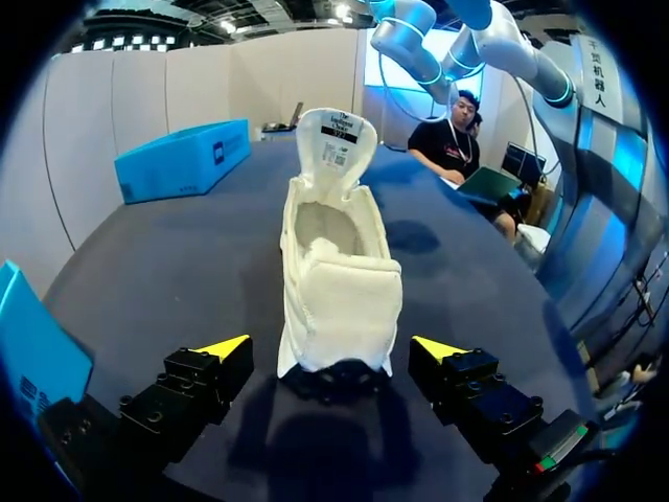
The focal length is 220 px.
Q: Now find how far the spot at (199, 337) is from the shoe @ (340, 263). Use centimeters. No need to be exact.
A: 17 cm
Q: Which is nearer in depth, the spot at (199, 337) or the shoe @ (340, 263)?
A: the shoe @ (340, 263)
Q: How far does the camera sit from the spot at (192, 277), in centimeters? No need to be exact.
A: 23 cm
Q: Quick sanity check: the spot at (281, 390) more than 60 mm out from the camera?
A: yes
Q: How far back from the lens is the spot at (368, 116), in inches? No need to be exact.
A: 74 in
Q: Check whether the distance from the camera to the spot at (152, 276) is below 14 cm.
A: no
